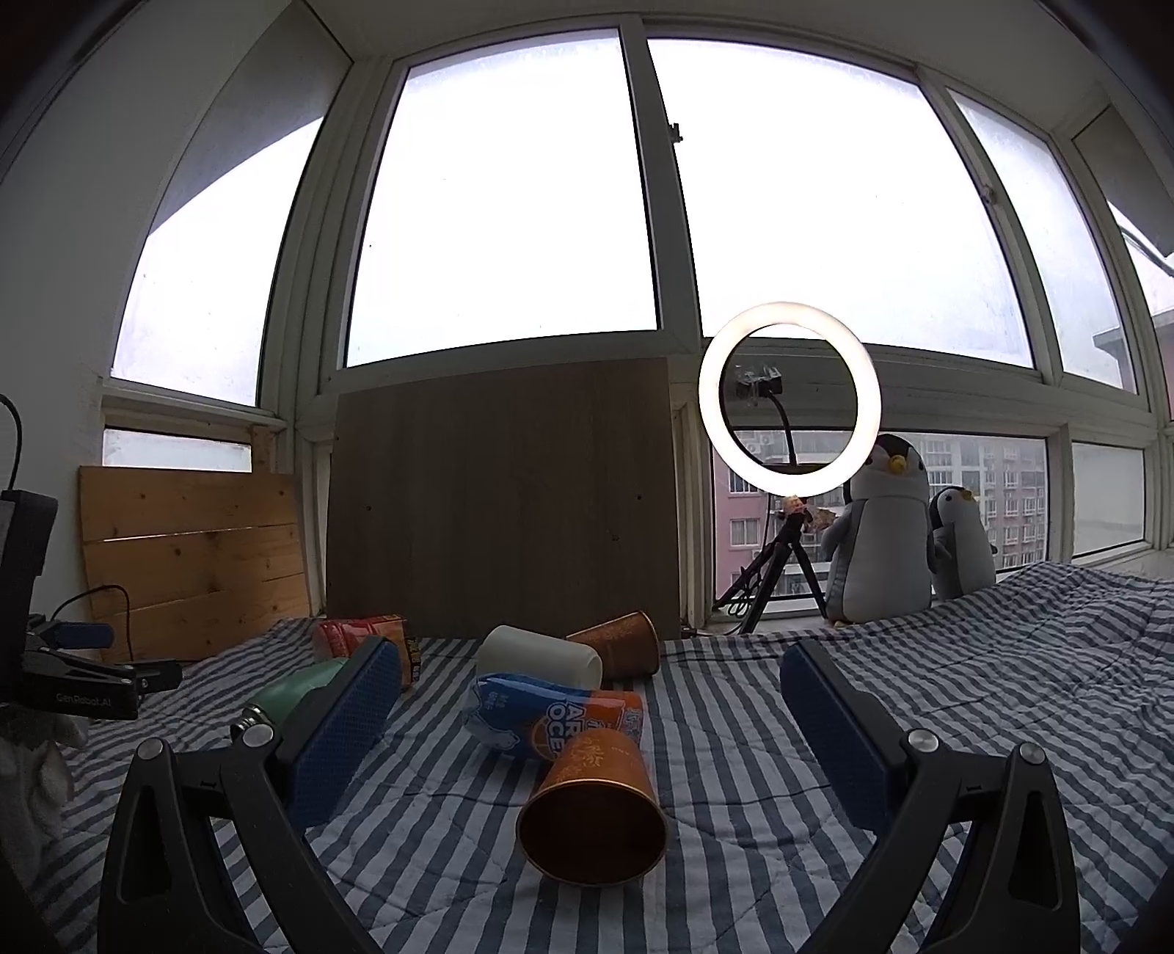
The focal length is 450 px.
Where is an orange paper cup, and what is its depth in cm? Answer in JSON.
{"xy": [593, 826], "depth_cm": 19.6}
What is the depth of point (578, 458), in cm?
62.1
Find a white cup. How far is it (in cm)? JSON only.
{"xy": [507, 650], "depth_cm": 38.1}
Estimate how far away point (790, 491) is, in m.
0.56
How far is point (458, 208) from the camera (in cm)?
71.3
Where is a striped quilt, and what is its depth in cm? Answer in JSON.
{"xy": [756, 839], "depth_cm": 19.2}
